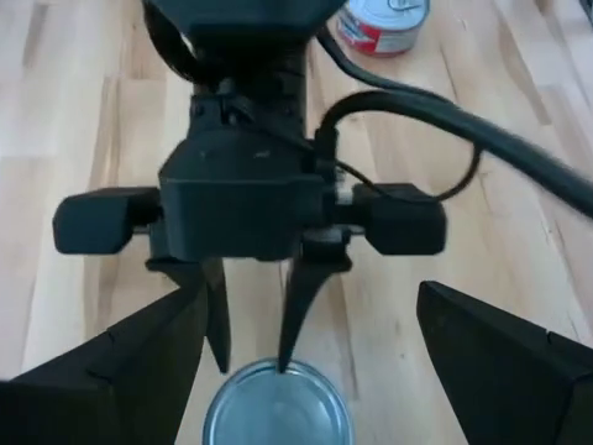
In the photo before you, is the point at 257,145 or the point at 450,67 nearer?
the point at 257,145

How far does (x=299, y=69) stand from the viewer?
18.0 centimetres

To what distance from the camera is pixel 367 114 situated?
1.203ft

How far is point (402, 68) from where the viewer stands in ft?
1.29

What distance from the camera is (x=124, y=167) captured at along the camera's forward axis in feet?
1.05

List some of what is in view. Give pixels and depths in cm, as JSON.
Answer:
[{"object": "can", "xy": [278, 402], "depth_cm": 22.7}]

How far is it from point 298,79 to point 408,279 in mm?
183

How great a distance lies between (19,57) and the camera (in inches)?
13.99

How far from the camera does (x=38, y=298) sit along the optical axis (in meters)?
0.27

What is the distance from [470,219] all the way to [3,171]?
1.240 ft

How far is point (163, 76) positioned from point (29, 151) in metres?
0.13

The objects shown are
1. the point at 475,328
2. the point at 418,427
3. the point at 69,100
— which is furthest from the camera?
the point at 69,100

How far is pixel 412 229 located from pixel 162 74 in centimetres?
28.6

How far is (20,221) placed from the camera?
0.955 ft

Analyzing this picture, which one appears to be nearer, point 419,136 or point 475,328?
point 475,328

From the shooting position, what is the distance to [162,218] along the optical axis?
0.19 meters

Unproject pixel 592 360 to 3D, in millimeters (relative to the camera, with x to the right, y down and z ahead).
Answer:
(48, 22, 66)

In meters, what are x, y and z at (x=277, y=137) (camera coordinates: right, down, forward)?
(-0.007, -0.031, 0.147)
